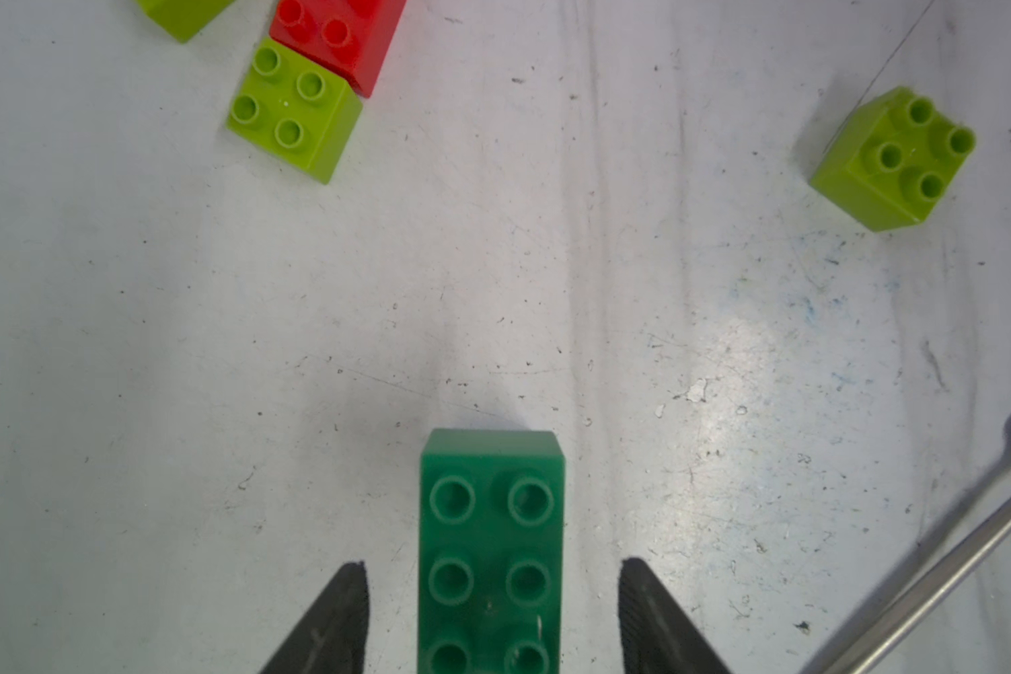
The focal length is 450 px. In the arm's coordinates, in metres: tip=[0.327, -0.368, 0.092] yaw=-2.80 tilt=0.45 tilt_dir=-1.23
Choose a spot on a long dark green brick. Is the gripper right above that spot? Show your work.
Long dark green brick: pixel (489, 546)
Spot straight below the gripper: (484, 578)
Offset right in the image ≈ 0.001 m
Offset up in the image ≈ 0.008 m
Image right, in the arm's axes = (cos(yaw), sin(yaw)) = (cos(-2.80), sin(-2.80)) = (-0.942, -0.335)
Image up, in the arm's axes = (-sin(yaw), cos(yaw)) = (0.335, -0.942)
Move = offset right * image right + offset up * image up = 0.001 * (-0.942, -0.335) + 0.008 * (0.335, -0.942) = (0.002, -0.008) m
New position = tip + move = (0.327, -0.368) + (0.002, -0.008) = (0.329, -0.376) m
Distance to move = sqrt(0.002^2 + (-0.008)^2) = 0.008 m
Lined up (within 0.02 m)? 0.008 < 0.02, so yes
